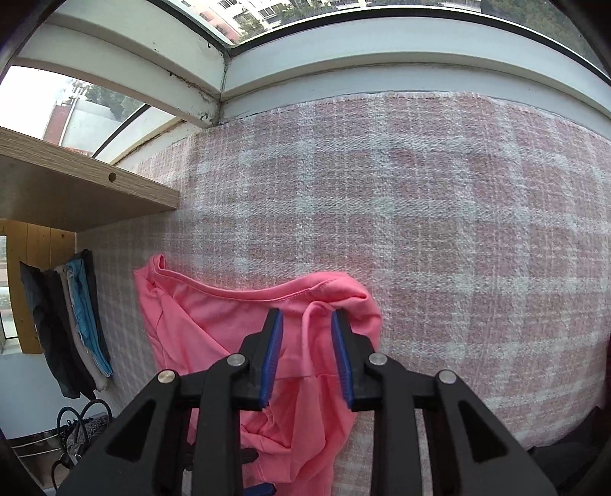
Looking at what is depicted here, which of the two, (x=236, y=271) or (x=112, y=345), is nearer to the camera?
(x=236, y=271)

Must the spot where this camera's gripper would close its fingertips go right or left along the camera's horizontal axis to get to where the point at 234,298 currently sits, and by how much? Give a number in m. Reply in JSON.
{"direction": "left", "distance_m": 0.050}

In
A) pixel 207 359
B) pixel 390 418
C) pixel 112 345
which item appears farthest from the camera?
pixel 112 345

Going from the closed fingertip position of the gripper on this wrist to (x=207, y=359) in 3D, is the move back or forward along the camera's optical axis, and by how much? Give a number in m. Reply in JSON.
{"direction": "forward", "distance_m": 0.031}

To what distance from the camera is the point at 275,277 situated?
0.150 metres

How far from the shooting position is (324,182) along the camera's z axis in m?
0.135

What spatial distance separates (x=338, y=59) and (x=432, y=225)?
0.401ft

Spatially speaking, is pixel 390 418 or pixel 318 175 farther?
pixel 318 175

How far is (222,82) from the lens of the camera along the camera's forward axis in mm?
145

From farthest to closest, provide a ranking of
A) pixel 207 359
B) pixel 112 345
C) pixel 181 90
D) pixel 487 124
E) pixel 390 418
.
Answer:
1. pixel 112 345
2. pixel 207 359
3. pixel 181 90
4. pixel 487 124
5. pixel 390 418

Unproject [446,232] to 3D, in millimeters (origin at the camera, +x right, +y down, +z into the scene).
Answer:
(75, -12, 110)

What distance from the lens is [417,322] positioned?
117 millimetres

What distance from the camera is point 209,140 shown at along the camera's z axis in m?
0.170

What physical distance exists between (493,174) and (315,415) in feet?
0.591

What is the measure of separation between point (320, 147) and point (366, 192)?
42mm

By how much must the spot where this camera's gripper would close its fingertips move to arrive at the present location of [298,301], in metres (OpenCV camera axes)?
(-0.005, -0.010, 0.006)

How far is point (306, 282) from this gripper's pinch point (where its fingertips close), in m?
0.022

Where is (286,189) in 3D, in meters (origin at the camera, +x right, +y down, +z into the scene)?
(-0.012, -0.041, 0.145)

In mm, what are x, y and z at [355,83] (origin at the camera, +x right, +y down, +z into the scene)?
(32, -114, 123)

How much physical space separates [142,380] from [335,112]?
38.8cm

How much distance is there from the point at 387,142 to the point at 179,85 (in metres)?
0.151

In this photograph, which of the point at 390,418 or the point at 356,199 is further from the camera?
the point at 356,199

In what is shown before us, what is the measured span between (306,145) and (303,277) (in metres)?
0.082

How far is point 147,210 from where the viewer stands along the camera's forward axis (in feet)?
0.612

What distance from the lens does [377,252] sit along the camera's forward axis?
0.125 metres

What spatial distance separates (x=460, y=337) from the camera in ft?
0.352

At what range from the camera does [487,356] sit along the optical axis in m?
0.099
